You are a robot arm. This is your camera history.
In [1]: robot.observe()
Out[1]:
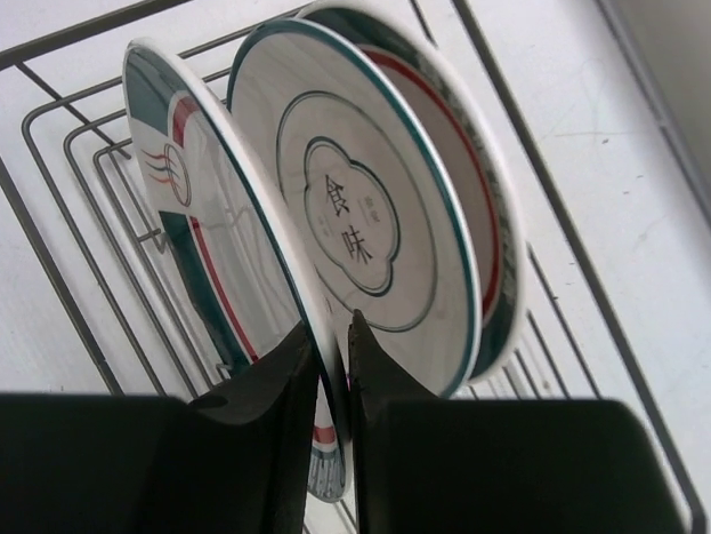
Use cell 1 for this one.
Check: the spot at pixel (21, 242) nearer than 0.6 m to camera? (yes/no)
yes
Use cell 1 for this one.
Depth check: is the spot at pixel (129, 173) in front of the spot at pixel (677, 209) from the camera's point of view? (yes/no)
yes
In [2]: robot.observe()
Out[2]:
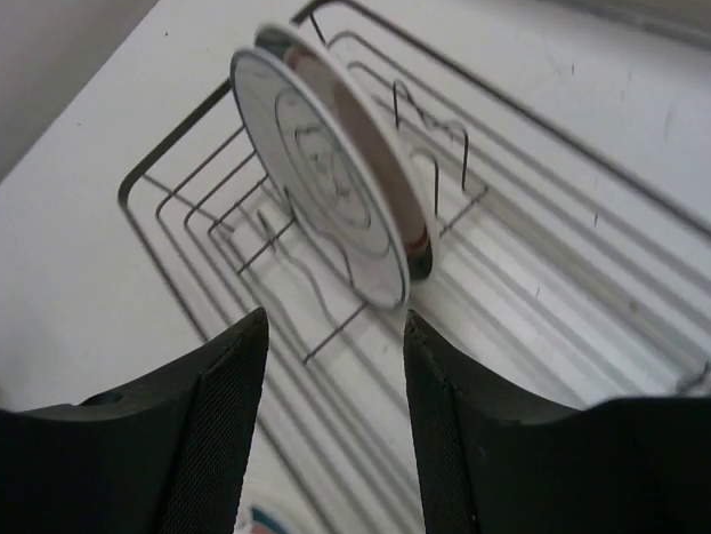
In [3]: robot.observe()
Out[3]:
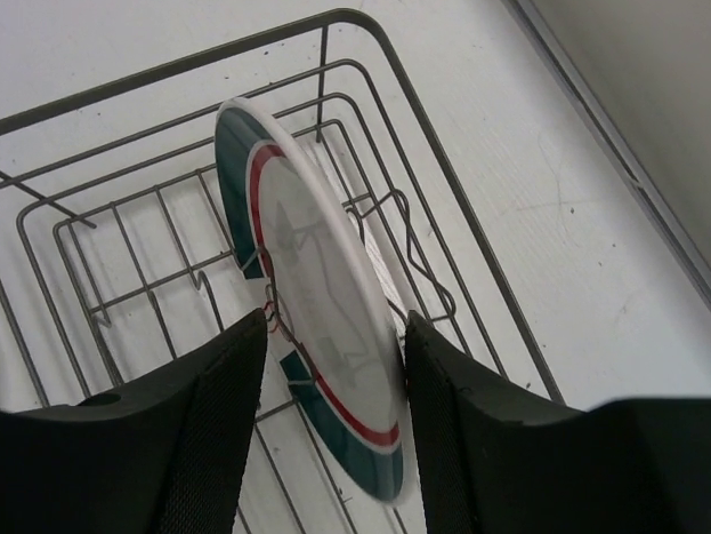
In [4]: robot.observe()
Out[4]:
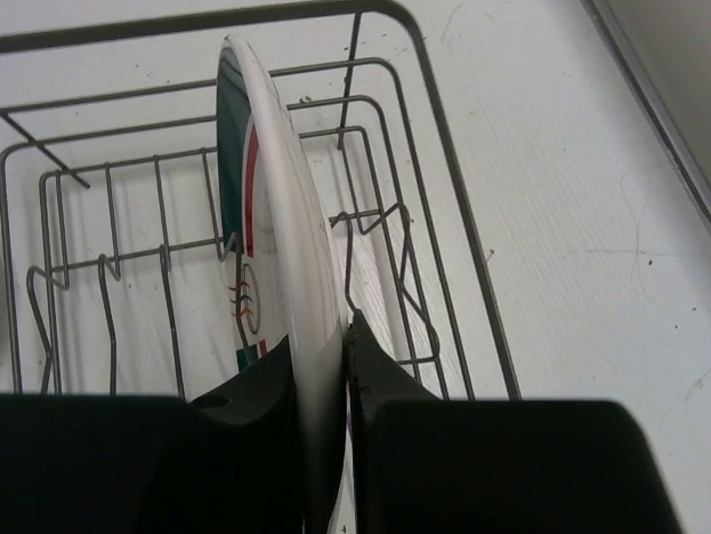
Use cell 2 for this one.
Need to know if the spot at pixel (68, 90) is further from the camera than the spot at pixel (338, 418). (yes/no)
yes
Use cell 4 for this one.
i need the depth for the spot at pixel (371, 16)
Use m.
roughly 0.346 m
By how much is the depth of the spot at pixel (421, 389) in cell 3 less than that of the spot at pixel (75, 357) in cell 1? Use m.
0.198 m
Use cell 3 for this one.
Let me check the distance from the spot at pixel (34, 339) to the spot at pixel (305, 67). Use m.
roughly 0.279 m
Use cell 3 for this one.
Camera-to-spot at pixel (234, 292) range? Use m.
roughly 0.323 m
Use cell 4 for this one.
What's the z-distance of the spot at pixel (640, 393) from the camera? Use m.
roughly 0.310 m
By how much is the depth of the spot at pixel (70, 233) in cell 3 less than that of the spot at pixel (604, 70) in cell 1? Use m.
0.086 m
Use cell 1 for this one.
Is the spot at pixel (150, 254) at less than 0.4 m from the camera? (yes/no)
yes
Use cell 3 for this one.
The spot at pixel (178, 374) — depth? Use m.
roughly 0.091 m
